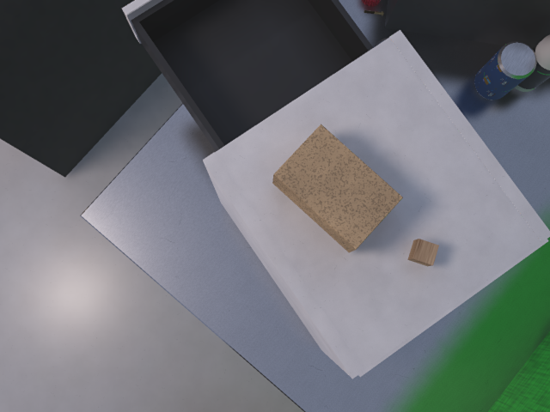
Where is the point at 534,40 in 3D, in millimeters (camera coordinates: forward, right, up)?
(1129, 475, 302)

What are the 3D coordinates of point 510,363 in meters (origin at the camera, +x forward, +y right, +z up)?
(1.082, 0.412, -0.276)

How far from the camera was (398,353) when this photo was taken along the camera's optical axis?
3.543ft

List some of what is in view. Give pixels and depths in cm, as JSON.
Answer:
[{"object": "cube", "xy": [423, 252], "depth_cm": 71.9}]

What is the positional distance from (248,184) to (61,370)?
1232mm

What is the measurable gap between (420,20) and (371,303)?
606mm

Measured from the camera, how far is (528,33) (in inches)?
43.54

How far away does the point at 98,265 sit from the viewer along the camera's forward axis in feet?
5.817

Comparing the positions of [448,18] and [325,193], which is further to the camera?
[448,18]

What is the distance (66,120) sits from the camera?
155.6 cm

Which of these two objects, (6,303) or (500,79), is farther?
(6,303)

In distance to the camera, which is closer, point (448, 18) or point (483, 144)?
point (483, 144)

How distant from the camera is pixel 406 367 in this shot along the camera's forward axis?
107.7 centimetres

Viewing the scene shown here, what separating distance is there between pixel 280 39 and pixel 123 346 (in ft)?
3.765

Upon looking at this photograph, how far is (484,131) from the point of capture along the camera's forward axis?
1.140 metres

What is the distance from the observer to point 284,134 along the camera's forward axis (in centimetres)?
76.0

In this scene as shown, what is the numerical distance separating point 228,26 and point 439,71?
45.6 centimetres

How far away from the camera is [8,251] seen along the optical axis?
177.2 centimetres
